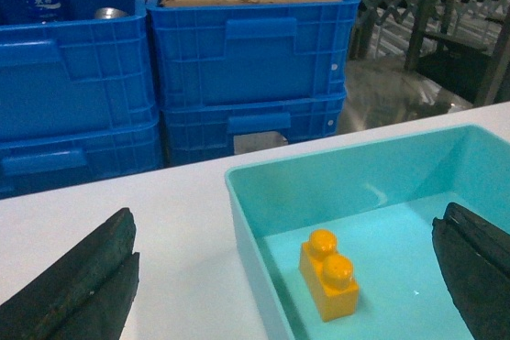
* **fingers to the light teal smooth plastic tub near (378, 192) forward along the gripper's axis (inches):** 11
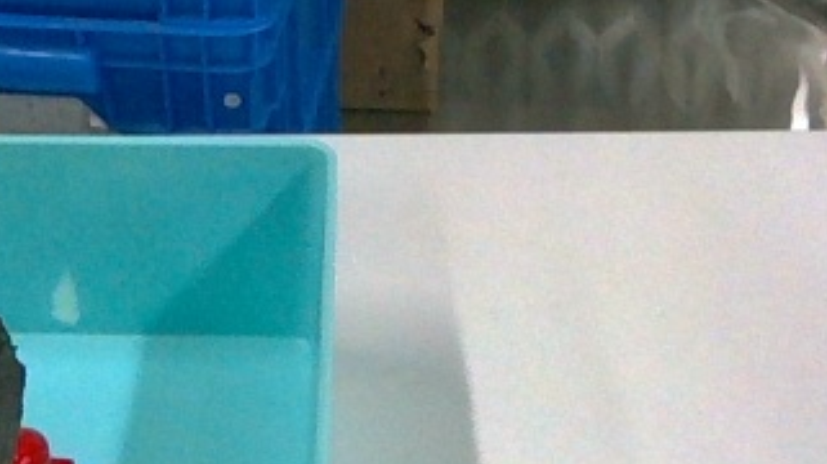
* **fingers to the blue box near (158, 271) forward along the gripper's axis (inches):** 11
